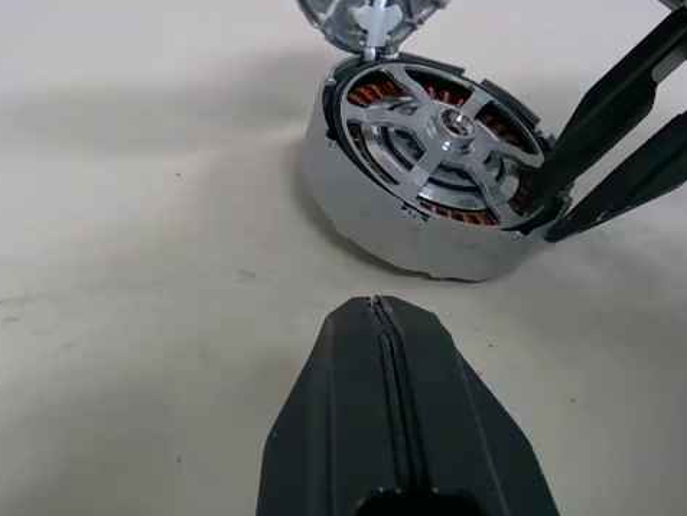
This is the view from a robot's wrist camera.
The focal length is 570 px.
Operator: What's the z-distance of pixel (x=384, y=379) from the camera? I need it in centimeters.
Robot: About 6.9 cm from the camera.
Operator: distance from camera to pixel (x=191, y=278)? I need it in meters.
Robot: Roughly 0.165 m.
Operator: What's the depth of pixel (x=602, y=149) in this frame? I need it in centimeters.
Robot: About 17.8 cm.
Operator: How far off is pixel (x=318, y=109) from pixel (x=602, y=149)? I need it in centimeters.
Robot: I'd say 9.0 cm.
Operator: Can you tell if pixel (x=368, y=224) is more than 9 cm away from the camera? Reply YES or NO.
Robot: YES.
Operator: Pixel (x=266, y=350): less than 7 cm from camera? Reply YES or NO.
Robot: NO.
